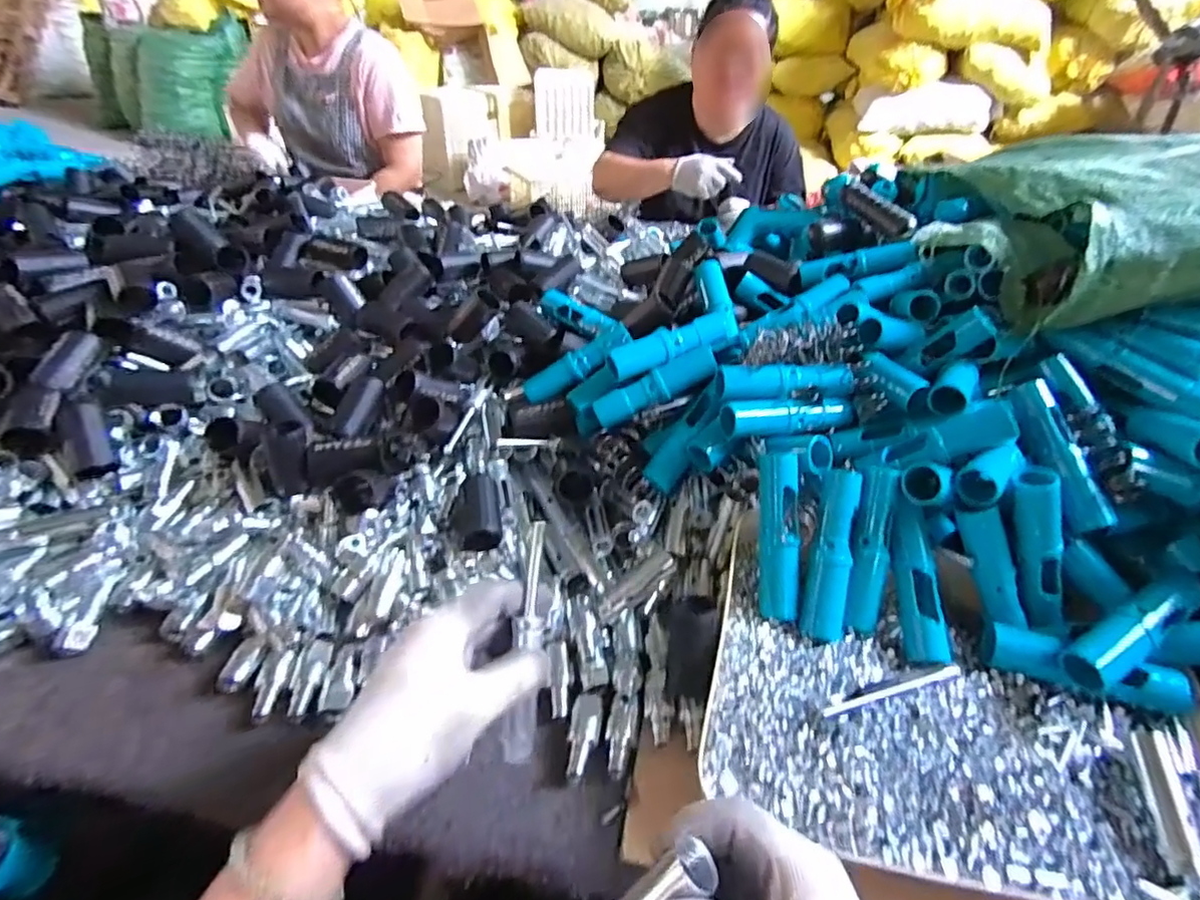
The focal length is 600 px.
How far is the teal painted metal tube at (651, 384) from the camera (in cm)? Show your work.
Endpoints: (585, 427), (715, 356)
Real span ≈ 13.8 cm
Span in pixels = √((715 − 585)² + (427 − 356)²) = 148 px
Distance from the camera = focal length × real span / span in pixels = 600 × 13.8 / 148 = 55.9 cm
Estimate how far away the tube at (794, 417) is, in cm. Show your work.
Endpoints: (720, 422), (853, 413)
Real span ≈ 11.3 cm
Span in pixels = √((853 − 720)² + (422 − 413)²) = 133 px
Distance from the camera = focal length × real span / span in pixels = 600 × 11.3 / 133 = 51.0 cm
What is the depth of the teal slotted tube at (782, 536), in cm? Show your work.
Endpoints: (781, 451), (778, 622)
Real span ≈ 13.0 cm
Span in pixels = √((781 − 778)² + (622 − 451)²) = 171 px
Distance from the camera = focal length × real span / span in pixels = 600 × 13.0 / 171 = 45.6 cm
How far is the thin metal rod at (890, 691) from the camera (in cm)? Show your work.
Endpoints: (820, 712), (957, 666)
Real span ≈ 9.7 cm
Span in pixels = √((957 − 820)² + (712 − 666)²) = 145 px
Distance from the camera = focal length × real span / span in pixels = 600 × 9.7 / 145 = 40.1 cm
